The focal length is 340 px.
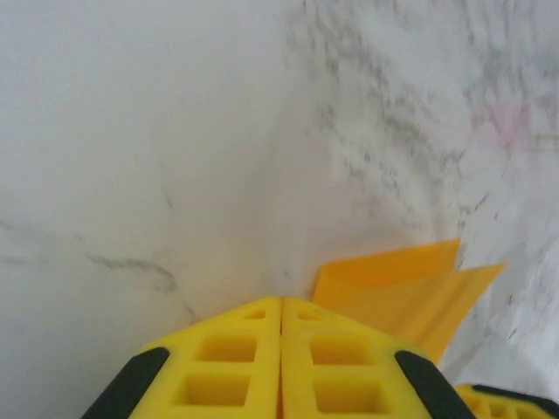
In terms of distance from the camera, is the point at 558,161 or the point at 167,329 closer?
the point at 167,329

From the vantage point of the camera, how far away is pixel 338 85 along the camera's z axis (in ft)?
0.30

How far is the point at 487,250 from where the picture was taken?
18.4 cm

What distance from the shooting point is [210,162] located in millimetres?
74

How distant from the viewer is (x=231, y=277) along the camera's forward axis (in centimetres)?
8.4

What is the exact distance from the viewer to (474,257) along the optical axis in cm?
17.5

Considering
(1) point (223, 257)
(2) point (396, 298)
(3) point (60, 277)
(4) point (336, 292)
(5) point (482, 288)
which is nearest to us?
(3) point (60, 277)

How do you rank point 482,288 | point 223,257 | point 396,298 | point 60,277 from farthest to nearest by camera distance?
point 482,288 > point 396,298 > point 223,257 > point 60,277

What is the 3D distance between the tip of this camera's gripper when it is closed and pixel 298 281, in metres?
0.01

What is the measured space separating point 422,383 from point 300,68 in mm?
71

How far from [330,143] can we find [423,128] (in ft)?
0.15

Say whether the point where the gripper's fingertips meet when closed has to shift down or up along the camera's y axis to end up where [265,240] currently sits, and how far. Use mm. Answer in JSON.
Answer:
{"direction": "up", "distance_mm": 21}

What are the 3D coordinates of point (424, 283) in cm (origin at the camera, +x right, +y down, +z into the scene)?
(6.3, 3.2, 14.6)

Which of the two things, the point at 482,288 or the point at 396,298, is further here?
the point at 482,288

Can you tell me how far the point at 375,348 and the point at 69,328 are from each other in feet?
0.19

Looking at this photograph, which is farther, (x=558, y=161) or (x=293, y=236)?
(x=558, y=161)

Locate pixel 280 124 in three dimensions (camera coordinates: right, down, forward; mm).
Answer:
(1, -20, 83)

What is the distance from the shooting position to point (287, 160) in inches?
3.43

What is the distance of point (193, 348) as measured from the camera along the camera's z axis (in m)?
0.06

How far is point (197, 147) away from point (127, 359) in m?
0.05

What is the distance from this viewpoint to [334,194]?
0.328 ft

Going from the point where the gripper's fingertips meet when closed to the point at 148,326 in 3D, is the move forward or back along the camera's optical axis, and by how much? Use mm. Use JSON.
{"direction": "back", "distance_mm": 21}

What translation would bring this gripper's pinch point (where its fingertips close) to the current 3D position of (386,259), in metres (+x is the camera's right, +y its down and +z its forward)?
(0.039, -0.011, 0.029)

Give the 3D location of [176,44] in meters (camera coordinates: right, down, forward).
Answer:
(-0.019, -0.031, 0.065)

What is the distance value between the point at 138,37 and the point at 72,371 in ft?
0.21

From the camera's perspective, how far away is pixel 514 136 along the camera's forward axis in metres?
0.17

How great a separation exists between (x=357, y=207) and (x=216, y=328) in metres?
0.06
